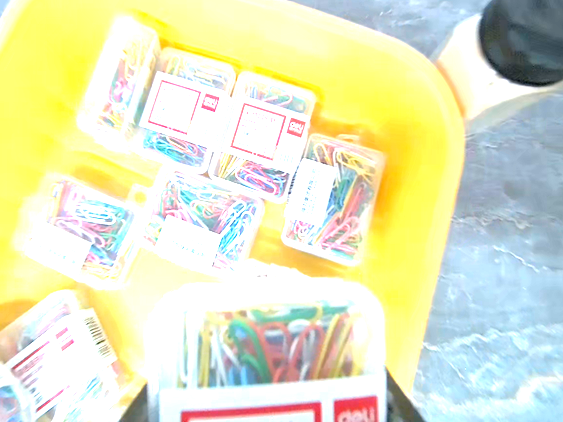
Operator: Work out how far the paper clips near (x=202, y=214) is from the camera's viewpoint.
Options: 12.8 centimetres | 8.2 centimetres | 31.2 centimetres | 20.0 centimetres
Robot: 20.0 centimetres
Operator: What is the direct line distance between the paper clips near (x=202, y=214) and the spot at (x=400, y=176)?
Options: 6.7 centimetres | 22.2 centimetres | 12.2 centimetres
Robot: 12.2 centimetres
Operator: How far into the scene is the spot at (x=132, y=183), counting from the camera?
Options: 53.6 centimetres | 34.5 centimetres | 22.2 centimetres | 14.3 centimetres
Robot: 22.2 centimetres
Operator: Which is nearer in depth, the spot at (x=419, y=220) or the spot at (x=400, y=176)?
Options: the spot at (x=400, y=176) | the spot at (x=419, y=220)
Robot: the spot at (x=419, y=220)
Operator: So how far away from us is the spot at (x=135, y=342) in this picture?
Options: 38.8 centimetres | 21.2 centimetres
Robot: 21.2 centimetres
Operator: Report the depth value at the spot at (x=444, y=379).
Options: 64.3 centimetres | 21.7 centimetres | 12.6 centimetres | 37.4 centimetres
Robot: 21.7 centimetres
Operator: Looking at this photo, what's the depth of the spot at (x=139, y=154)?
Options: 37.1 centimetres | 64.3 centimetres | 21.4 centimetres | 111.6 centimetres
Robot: 21.4 centimetres
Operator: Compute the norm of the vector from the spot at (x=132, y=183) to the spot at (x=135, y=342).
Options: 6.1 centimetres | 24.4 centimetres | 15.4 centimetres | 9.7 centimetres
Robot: 9.7 centimetres
